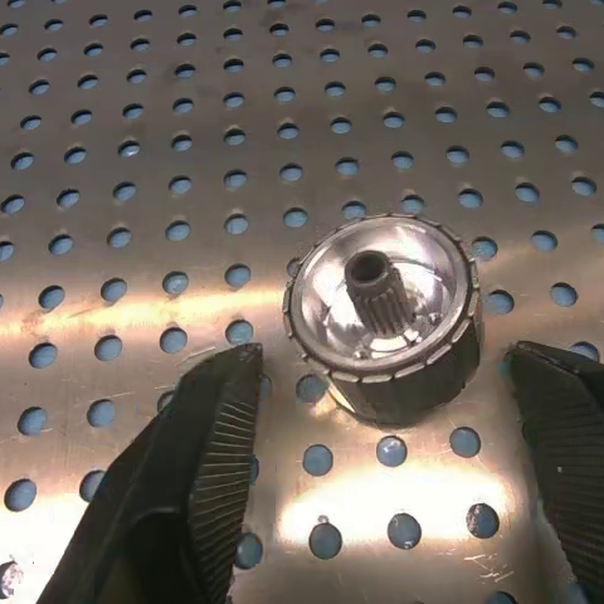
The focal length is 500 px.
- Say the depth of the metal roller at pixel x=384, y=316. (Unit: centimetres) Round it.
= 9
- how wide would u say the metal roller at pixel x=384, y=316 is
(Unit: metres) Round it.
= 0.04
